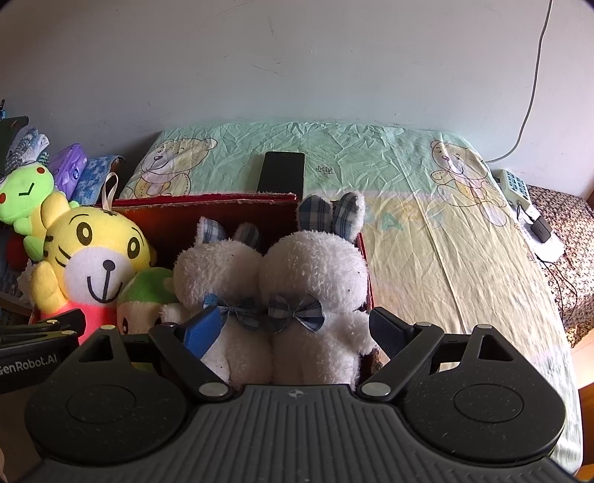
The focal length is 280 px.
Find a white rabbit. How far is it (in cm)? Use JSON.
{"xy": [314, 270], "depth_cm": 16.7}
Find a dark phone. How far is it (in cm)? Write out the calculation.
Position in the image: (281, 175)
Endpoints: (261, 169), (303, 176)
Span in the image = sqrt((303 - 261)^2 + (176 - 169)^2) = 43 px
True span: about 7.3 cm
Distance = focal length * true span / span in the image = 280 * 7.3 / 43 = 47.5 cm
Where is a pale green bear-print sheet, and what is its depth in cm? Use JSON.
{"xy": [450, 260], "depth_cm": 36.4}
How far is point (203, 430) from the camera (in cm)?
4.2
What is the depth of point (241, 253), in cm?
19.7
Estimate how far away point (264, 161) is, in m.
0.475
